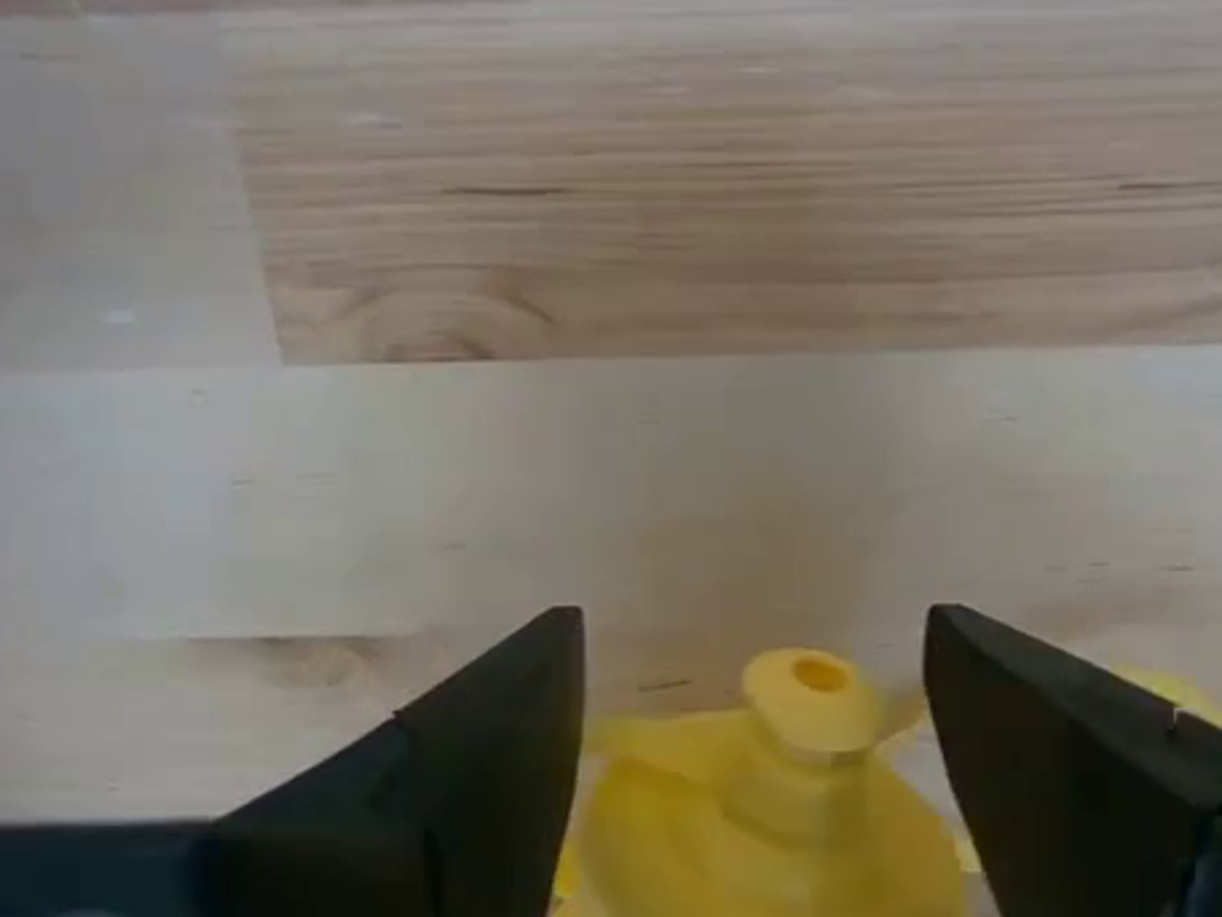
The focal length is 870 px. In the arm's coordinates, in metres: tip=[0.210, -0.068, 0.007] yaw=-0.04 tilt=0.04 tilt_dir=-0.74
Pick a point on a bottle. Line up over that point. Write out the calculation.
Bottle: at (778, 803)
Going straight down, the gripper lands at: (749, 565)
Gap right in the picture ≈ -0.001 m
Gap up in the picture ≈ -0.006 m
Picture right, in the arm's axes = (cos(yaw), sin(yaw)) = (cos(-0.04), sin(-0.04)) = (0.999, -0.040)
Picture up, in the arm's axes = (-sin(yaw), cos(yaw)) = (0.040, 0.999)
Move = gap right × picture right + gap up × picture up = -0.001 × (0.999, -0.040) + (-0.006) × (0.040, 0.999) = (-0.001, -0.006) m
Target = tip + move = (0.210, -0.068) + (-0.001, -0.006) = (0.209, -0.074) m
Length of the move = √((-0.001)² + (-0.006)²) = 0.006 m
Lined up before the move (within 0.02 m)? 0.006 < 0.02, so yes
